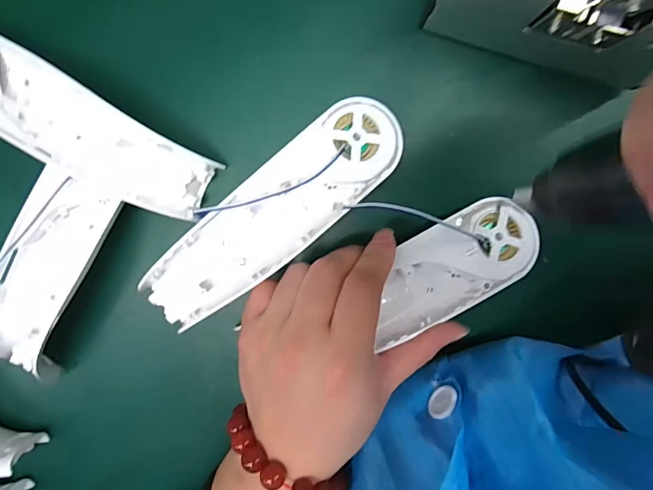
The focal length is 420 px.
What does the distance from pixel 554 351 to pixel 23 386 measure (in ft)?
1.290

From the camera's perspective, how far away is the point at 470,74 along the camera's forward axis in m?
0.264

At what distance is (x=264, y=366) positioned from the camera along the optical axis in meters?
0.223

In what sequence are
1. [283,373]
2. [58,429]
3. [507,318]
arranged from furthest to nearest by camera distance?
1. [58,429]
2. [507,318]
3. [283,373]

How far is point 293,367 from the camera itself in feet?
0.699

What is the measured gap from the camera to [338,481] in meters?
0.236

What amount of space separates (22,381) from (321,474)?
25.6 centimetres

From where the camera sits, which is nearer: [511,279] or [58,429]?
[511,279]

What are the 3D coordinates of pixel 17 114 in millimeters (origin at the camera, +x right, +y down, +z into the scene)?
(-190, -80, 250)

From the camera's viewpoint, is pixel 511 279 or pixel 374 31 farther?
pixel 374 31

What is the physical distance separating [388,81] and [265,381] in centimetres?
20.1

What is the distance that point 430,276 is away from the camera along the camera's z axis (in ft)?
0.871

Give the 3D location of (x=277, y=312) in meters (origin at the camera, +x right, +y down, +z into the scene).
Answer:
(-0.027, 0.038, 0.229)

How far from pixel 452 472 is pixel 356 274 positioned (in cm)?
10.2

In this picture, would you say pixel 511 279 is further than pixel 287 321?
Yes

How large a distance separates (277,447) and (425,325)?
109mm

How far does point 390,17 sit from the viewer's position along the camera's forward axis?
0.275 m

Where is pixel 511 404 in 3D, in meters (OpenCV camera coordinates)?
(0.092, 0.080, 0.211)

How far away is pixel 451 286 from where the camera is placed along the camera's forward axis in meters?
0.265

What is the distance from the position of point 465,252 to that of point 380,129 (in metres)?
0.087

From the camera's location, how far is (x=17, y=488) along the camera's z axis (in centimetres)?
31.9

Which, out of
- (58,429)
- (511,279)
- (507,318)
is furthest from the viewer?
(58,429)

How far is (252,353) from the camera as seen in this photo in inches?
9.02
